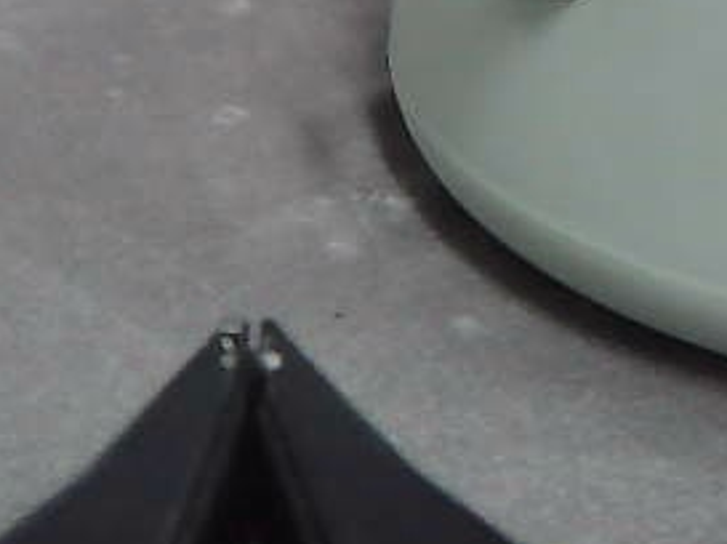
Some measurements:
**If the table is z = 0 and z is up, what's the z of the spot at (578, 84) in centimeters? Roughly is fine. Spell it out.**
Seven centimetres.

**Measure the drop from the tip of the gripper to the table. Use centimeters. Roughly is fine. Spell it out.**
Twelve centimetres.

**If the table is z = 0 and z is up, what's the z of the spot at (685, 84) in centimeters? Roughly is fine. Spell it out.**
Eight centimetres.

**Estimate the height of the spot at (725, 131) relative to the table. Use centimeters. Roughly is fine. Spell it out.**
Seven centimetres.

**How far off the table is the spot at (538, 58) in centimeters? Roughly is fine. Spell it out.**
Eight centimetres.

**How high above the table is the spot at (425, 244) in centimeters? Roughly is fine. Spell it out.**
Zero centimetres.

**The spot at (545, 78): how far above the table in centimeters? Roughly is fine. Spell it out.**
Seven centimetres.

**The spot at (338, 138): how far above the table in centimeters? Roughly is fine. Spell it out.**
Zero centimetres.

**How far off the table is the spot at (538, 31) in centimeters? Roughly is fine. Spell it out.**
Eight centimetres.

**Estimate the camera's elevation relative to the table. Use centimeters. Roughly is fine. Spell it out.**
Twenty-one centimetres.

